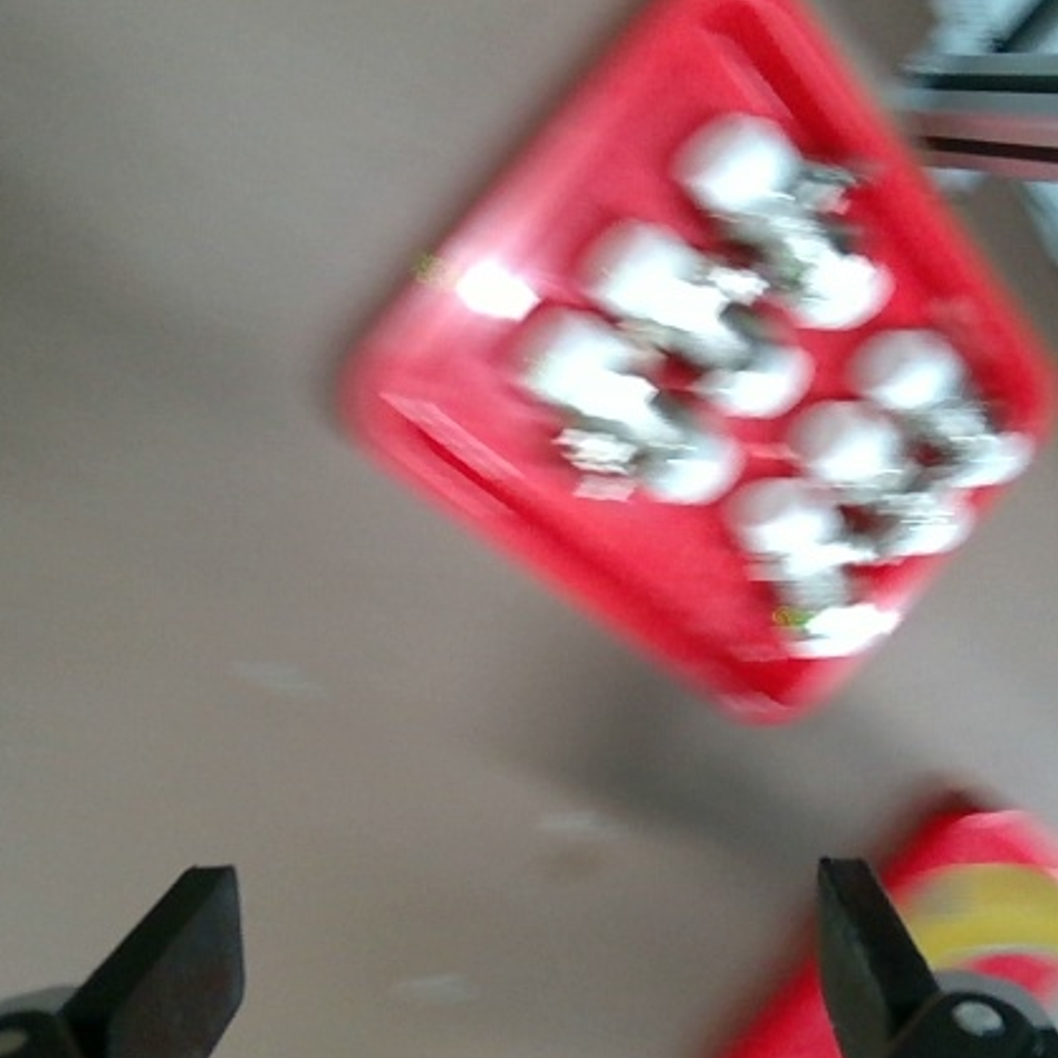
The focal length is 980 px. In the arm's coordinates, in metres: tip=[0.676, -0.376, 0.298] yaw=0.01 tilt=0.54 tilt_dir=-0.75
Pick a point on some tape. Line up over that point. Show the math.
Tape: pixel (1041, 925)
Spot straight below the gripper: (285, 377)
Offset right in the image: about 0.277 m
Offset up in the image: about -0.247 m
Image right, in the arm's axes = (cos(yaw), sin(yaw)) = (cos(0.01), sin(0.01)) = (1.000, 0.010)
Image up, in the arm's axes = (-sin(yaw), cos(yaw)) = (-0.010, 1.000)
Move = offset right * image right + offset up * image up = 0.277 * (1.000, 0.010) + (-0.247) * (-0.010, 1.000) = (0.279, -0.244) m
Target = tip + move = (0.676, -0.376) + (0.279, -0.244) = (0.955, -0.620) m
Length of the move = sqrt(0.279^2 + (-0.244)^2) = 0.371 m
Already lined up (within 0.02 m)? 0.371 >= 0.02, so no
